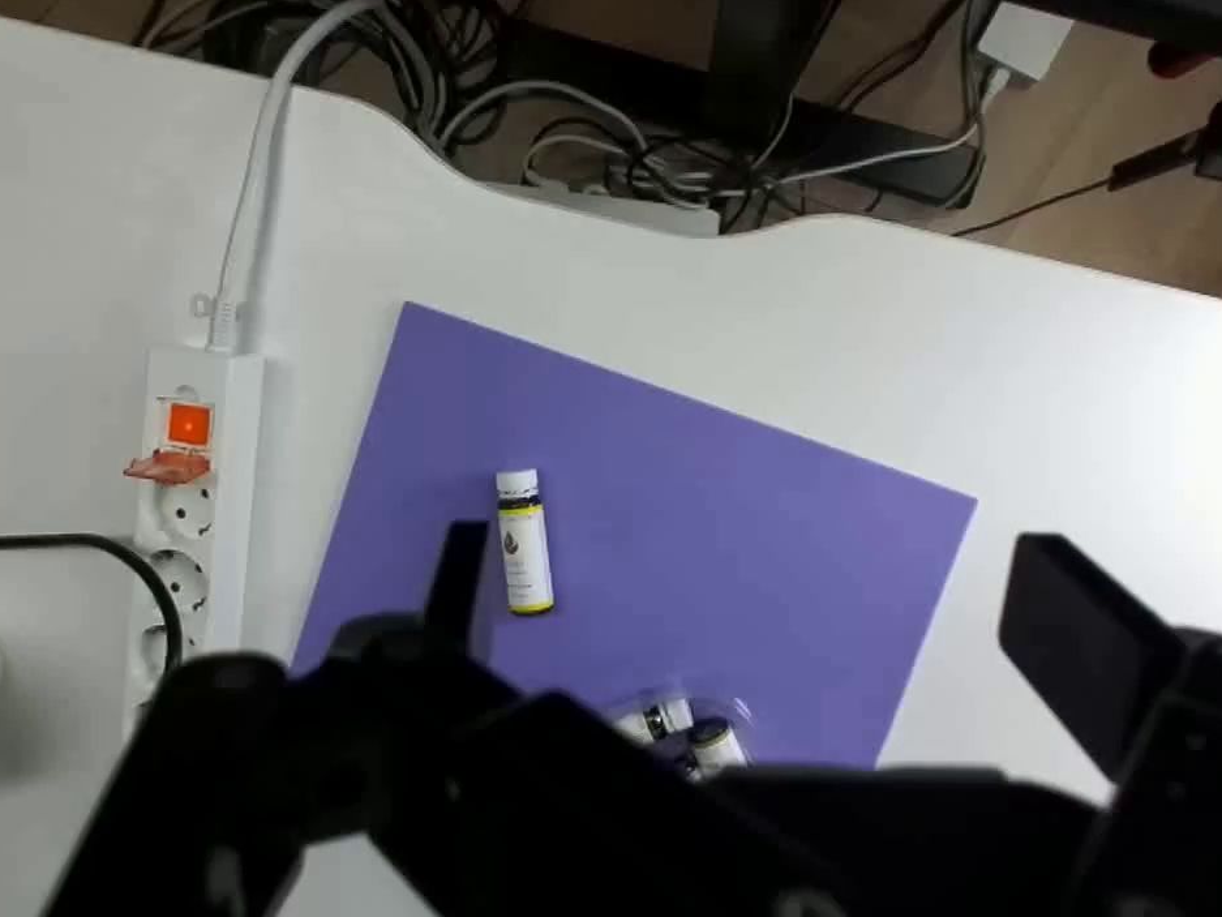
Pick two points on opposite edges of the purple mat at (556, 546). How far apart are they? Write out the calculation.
Physical span ~ 32.8 cm
Edge pixels: (348, 482), (916, 658)
Span in pixels = sqrt((916 - 348)**2 + (658 - 482)**2) = 595 px
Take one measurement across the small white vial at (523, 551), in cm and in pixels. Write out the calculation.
Physical span ~ 7.7 cm
Edge pixels: (515, 472), (531, 614)
Span in pixels = sqrt((531 - 515)**2 + (614 - 472)**2) = 143 px
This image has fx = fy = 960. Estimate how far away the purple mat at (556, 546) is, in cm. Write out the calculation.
Distance from the camera = focal length * physical span / span in pixels = 960 * 32.8 / 595 = 52.9 cm
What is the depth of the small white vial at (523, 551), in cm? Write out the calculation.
Distance from the camera = focal length * physical span / span in pixels = 960 * 7.7 / 143 = 51.7 cm
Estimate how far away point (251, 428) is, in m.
0.530
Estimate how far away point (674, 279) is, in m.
0.510
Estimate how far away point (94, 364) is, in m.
0.545
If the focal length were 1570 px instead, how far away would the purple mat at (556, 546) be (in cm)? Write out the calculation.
Distance from the camera = focal length * physical span / span in pixels = 1570 * 32.8 / 595 = 86.5 cm
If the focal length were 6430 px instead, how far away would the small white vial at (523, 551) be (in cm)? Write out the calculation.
Distance from the camera = focal length * physical span / span in pixels = 6430 * 7.7 / 143 = 346.2 cm
